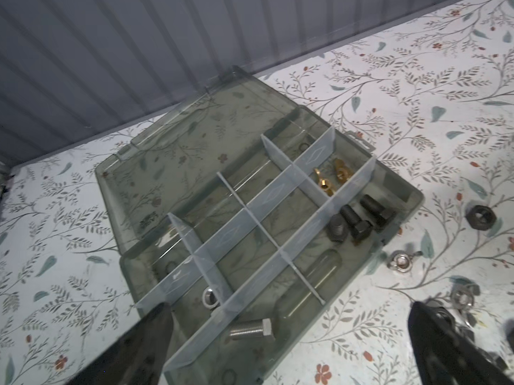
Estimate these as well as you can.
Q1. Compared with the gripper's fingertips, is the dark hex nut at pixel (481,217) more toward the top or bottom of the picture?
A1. top

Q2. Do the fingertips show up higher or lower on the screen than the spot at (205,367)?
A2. higher

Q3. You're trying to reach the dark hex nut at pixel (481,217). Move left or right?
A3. right

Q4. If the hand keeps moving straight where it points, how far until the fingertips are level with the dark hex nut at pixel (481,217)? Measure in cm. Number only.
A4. 15.8

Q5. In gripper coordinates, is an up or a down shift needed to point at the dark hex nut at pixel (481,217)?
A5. down

